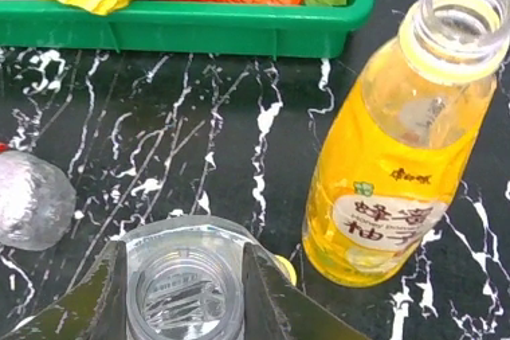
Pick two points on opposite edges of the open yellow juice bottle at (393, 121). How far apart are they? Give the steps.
True span ≈ 4.9 cm
Edge pixels: (344, 102), (470, 153)
Apparent span = √((470 − 344)² + (153 − 102)²) = 136 px
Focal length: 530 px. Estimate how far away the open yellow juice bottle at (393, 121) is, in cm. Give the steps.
Distance from the camera = focal length × true span / apparent span = 530 × 4.9 / 136 = 19.1 cm
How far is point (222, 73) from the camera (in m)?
0.410
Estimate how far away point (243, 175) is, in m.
0.374
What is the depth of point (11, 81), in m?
0.434
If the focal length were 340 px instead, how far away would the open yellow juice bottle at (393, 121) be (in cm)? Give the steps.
Distance from the camera = focal length × true span / apparent span = 340 × 4.9 / 136 = 12.3 cm
